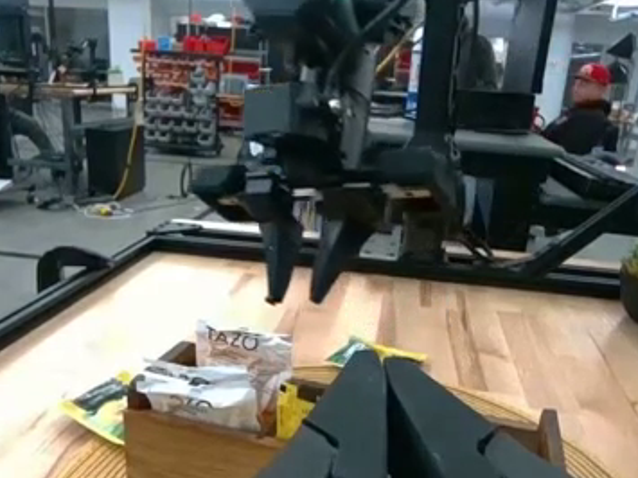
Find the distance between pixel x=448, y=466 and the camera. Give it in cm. 6.5 cm
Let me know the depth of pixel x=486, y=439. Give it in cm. 7.0 cm
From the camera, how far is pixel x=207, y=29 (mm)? 4585 mm
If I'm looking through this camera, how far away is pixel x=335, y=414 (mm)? 78 mm
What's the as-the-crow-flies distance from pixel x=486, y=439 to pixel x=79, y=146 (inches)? 176.4 in
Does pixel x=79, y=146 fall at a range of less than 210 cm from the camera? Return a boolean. False
